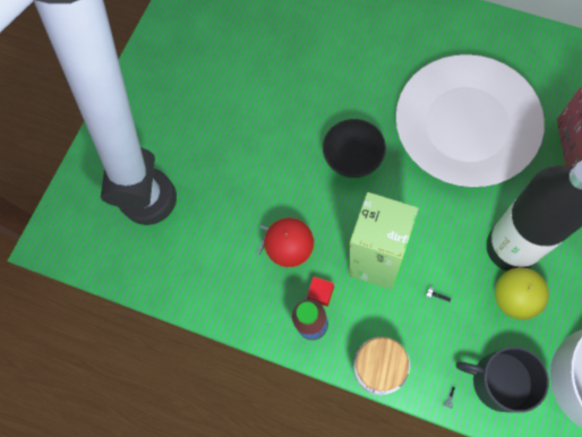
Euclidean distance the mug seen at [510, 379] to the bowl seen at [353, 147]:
46.6 cm
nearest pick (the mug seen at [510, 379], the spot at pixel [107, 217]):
the mug seen at [510, 379]
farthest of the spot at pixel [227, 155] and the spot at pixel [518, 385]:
the spot at pixel [227, 155]
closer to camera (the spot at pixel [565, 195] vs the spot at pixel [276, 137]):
the spot at pixel [565, 195]
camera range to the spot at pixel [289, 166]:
99.6 cm
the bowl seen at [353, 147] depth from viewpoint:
99.2 cm
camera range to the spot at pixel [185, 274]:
95.2 cm
